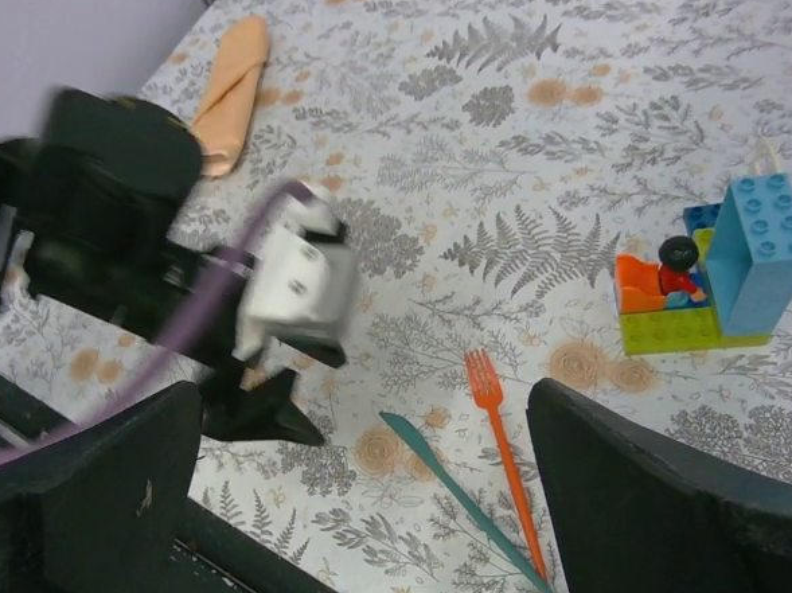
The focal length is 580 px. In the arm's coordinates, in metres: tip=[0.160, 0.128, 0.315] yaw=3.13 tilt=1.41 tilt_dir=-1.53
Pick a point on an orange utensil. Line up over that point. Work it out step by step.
Orange utensil: at (486, 389)
Going straight down, the gripper lands at: (511, 560)
Error right in the image ≈ -0.004 m
Error up in the image ≈ 0.129 m
Image right, in the arm's axes = (cos(yaw), sin(yaw)) = (cos(3.13), sin(3.13)) = (-1.000, 0.012)
Image up, in the arm's axes = (-sin(yaw), cos(yaw)) = (-0.012, -1.000)
Move = error right × image right + error up × image up = -0.004 × (-1.000, 0.012) + 0.129 × (-0.012, -1.000) = (0.002, -0.129) m
Target = tip + move = (0.160, 0.128) + (0.002, -0.129) = (0.162, -0.001) m
Length of the move = √(0.002² + (-0.129)²) = 0.129 m
Lined up already (within 0.02 m)? 0.129 ≥ 0.02, so no
